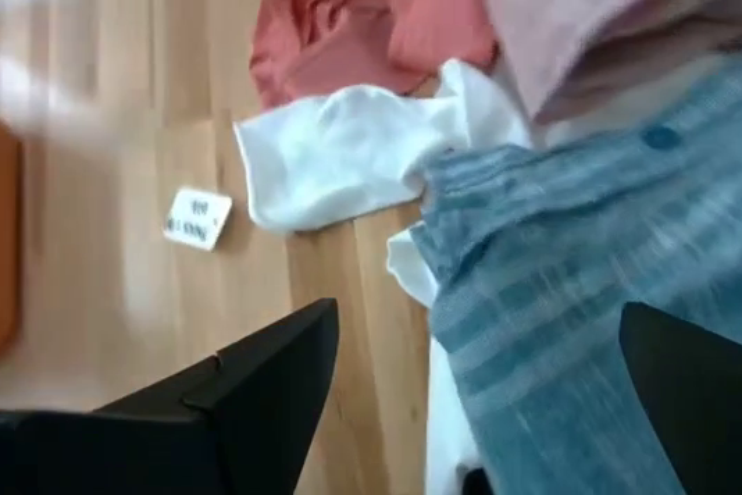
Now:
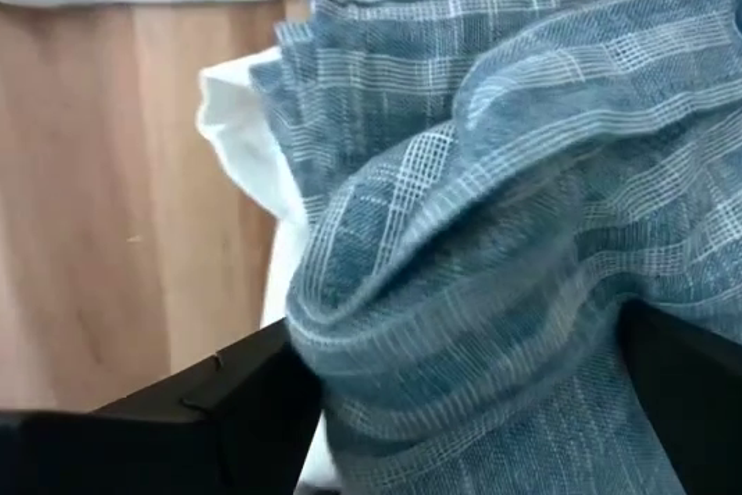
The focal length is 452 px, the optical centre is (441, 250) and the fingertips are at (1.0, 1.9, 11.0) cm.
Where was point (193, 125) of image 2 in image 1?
[384, 268]
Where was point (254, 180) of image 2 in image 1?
[417, 291]
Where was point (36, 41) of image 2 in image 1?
[313, 246]
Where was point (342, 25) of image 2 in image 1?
[448, 200]
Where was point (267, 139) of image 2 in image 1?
[422, 268]
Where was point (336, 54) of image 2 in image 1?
[447, 212]
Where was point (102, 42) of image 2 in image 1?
[340, 240]
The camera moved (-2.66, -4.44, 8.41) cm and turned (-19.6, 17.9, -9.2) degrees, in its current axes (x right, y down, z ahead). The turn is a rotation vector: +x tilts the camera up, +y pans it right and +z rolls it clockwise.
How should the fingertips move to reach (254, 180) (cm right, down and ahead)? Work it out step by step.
Match in image 1: (417, 291)
Lens distortion: small
Corrected for the turn = (417, 291) rotated by (19.6, -17.9, 9.2) degrees = (270, 113)
Shift in y = 113 - 180 = -67 px
Pixels from centre = 113 - 250 = -137 px
Depth = (focal length · move down - pixels from centre · move ahead) / shift = (452 · (-4.44) - (-137) · 8.41) / (-67) = (-2006.88 - (-1152.17)) / (-67) = -854.71 / (-67) = 12.8 cm
Right of the camera = (x - centre x) · depth / focal length = (254 - 441) · 12.8 / 452 = -5.3 cm
Down from the camera = (y - centre y) · depth / focal length = (180 - 250) · 12.8 / 452 = -2.0 cm
From the fingertips = (right, down, depth) - fingertips = (-5.3, -2.0, 12.8) - (1.0, 1.9, 11.0) = (-6.3, -3.9, 1.8) cm
Is that point where the fingertips would close? no
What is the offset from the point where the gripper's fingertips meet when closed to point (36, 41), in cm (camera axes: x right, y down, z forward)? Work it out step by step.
Match in image 1: (313, 246)
Lens distortion: small
Corrected for the turn = (313, 246) rotated by (19.6, -17.9, 9.2) degrees = (137, 29)
Shift in x = 137 - 36 = 101 px
Pixels from centre = 137 - 441 = -304 px
Depth = (focal length · move right - pixels from centre · move ahead) / shift = (452 · (-2.66) - (-304) · 8.41) / 101 = (-1202.32 - (-2556.64)) / 101 = 1354.32 / 101 = 13.4 cm
Right of the camera = (x - centre x) · depth / focal length = (36 - 441) · 13.4 / 452 = -12.0 cm
Down from the camera = (y - centre y) · depth / focal length = (41 - 250) · 13.4 / 452 = -6.2 cm
From the fingertips = (right, down, depth) - fingertips = (-12.0, -6.2, 13.4) - (1.0, 1.9, 11.0) = (-13.0, -8.1, 2.4) cm
Is that point where the fingertips would close? no
